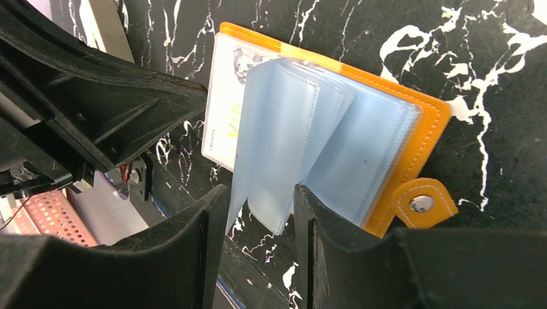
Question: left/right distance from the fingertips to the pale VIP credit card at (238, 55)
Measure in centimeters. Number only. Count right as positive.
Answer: -1.4

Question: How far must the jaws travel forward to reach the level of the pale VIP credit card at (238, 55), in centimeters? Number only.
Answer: 8.3

